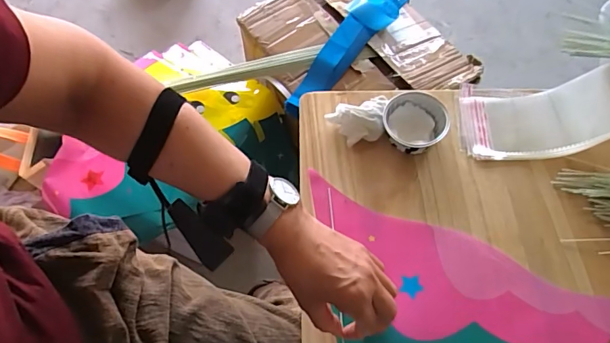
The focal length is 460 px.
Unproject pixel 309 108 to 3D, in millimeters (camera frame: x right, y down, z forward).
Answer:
(6, -86, 626)

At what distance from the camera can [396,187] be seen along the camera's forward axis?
1.875ft

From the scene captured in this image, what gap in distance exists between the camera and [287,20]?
0.964 metres

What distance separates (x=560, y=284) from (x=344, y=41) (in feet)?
1.944

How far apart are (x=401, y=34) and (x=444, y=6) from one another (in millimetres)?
708

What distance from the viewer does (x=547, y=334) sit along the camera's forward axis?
0.491 metres

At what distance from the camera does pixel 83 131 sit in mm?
380

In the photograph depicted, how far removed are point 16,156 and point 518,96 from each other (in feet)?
2.979

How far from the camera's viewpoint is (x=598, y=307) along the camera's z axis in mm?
503

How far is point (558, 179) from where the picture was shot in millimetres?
572

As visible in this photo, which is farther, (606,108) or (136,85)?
(606,108)

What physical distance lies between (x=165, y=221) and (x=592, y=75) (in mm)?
694

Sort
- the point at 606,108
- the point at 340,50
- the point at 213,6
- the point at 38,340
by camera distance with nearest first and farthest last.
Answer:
the point at 38,340 < the point at 606,108 < the point at 340,50 < the point at 213,6

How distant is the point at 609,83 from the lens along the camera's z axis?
57.5cm

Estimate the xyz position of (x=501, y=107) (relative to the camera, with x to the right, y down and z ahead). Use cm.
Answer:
(27.8, -9.0, 64.3)

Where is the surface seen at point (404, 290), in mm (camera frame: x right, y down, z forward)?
(111, 132, 508)

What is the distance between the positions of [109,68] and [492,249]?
17.45 inches

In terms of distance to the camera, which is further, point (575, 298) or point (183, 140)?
point (575, 298)

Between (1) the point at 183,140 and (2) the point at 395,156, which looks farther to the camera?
(2) the point at 395,156

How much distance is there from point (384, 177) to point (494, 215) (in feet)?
0.457

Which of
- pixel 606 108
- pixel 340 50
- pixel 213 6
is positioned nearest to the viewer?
pixel 606 108

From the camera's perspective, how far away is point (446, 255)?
0.527 meters

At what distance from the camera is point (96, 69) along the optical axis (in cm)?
35.3
